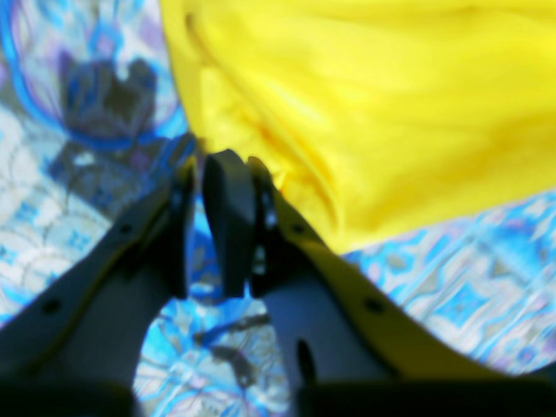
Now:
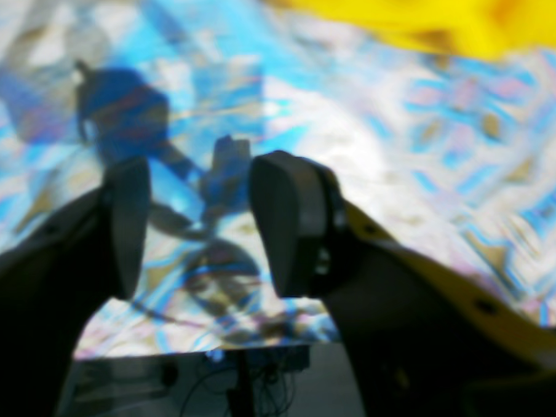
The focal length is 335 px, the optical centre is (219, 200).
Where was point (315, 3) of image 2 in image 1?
hidden
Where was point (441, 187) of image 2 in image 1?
hidden
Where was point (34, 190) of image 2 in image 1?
hidden
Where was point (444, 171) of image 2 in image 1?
hidden
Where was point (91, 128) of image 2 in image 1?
hidden
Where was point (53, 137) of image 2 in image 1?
hidden
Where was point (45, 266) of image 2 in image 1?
on the gripper
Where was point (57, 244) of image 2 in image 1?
on the gripper
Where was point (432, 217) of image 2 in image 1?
hidden
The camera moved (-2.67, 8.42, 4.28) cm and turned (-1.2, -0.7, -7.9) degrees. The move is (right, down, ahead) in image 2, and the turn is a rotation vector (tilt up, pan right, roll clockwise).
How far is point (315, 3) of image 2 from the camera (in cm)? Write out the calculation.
Same point in image 1: hidden, so can't triangulate
Depth by eye ~ 14.0 cm
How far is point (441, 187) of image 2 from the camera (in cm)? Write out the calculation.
Same point in image 1: hidden, so can't triangulate
Depth by eye ~ 17.5 cm
